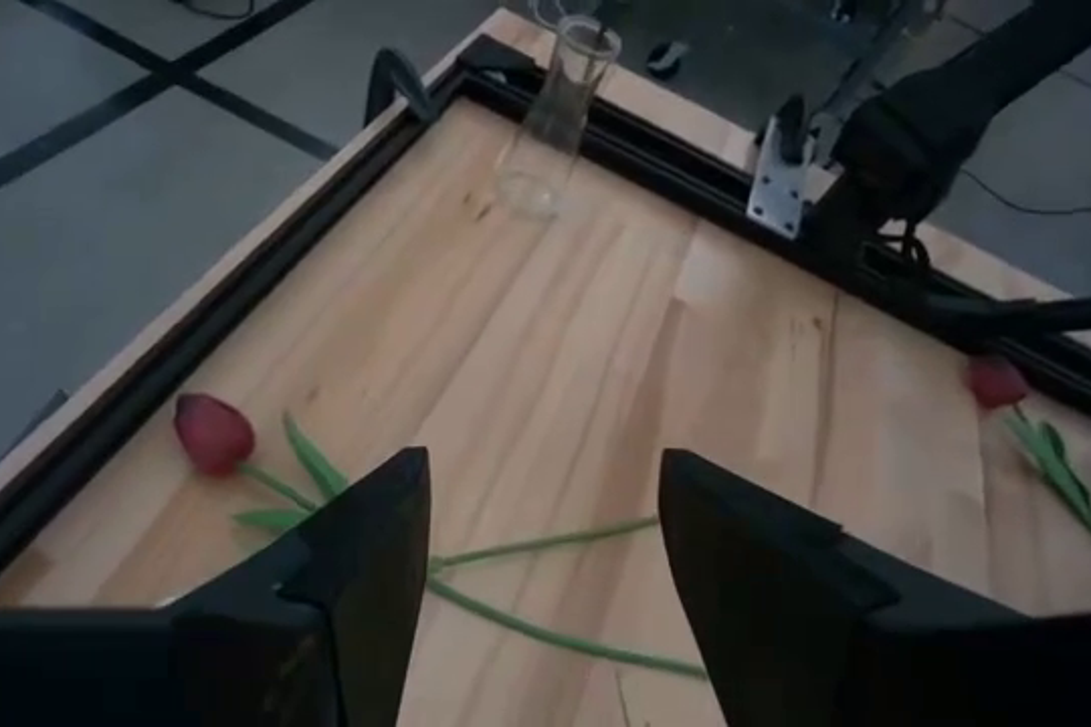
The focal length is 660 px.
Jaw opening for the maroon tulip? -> 3.8 cm.
